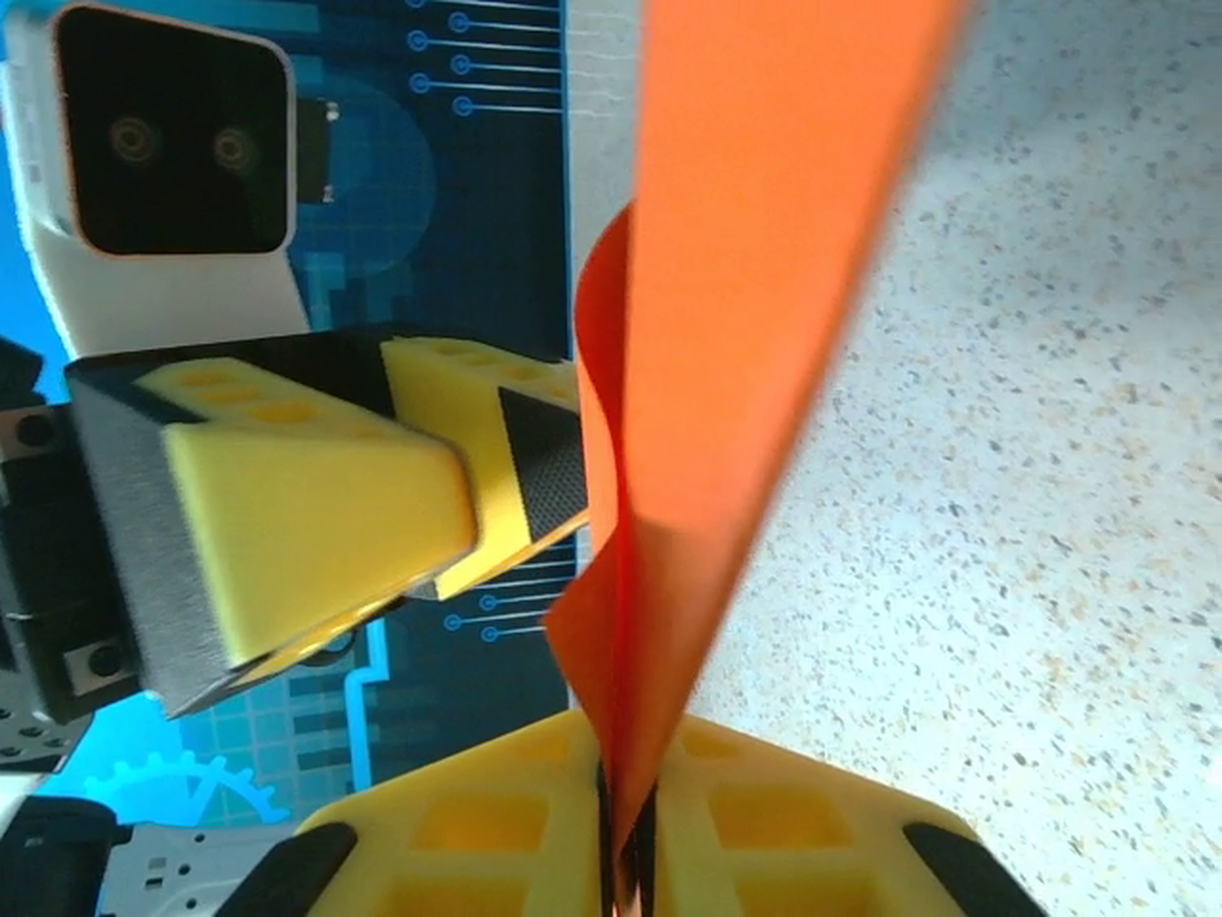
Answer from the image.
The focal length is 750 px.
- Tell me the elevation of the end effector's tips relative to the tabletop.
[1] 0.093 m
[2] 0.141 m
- [2]
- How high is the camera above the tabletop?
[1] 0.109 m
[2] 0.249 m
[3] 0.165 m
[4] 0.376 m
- [3]
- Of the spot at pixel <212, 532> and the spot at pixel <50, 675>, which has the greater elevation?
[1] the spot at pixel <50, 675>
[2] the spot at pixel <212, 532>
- [1]
